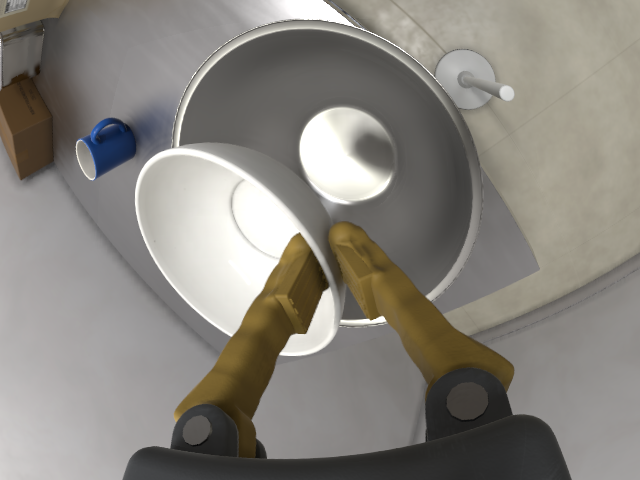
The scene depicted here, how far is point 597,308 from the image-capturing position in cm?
79.1

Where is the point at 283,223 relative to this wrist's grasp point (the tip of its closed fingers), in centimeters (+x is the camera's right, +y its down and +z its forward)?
(-3.0, -1.7, 6.1)

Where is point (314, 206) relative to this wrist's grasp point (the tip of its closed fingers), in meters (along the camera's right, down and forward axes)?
(-0.007, -0.020, -0.011)

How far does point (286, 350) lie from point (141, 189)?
141 millimetres

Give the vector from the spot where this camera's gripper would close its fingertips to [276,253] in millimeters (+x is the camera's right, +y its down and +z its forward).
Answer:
(-38, 5, 83)

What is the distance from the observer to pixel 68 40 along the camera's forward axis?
0.336m

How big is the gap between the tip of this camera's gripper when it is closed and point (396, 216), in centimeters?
17.4

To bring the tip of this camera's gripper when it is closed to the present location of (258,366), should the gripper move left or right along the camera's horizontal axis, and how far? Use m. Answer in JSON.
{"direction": "left", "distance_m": 0.024}

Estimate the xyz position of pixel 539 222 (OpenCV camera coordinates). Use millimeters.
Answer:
(882, -70, 901)

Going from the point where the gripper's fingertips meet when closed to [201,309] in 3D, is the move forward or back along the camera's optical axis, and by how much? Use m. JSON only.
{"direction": "forward", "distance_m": 0.071}

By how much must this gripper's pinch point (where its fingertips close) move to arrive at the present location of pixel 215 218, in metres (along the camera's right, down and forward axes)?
(-0.085, -0.022, 0.073)

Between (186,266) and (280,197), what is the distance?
0.140 meters

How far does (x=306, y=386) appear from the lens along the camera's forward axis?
927mm

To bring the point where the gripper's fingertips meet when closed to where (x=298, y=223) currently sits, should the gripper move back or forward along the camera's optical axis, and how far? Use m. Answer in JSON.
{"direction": "back", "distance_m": 0.027}

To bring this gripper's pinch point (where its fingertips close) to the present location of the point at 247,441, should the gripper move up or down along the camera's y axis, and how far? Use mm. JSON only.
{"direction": "down", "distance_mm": 49}

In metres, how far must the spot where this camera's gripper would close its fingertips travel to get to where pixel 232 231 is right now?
0.111

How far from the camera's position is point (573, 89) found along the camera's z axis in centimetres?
59.0

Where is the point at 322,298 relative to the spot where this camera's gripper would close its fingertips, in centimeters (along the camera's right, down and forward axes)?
(-0.3, 3.3, 4.7)

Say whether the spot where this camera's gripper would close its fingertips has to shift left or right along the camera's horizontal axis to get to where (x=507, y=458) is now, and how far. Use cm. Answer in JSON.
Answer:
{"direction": "right", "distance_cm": 2.2}
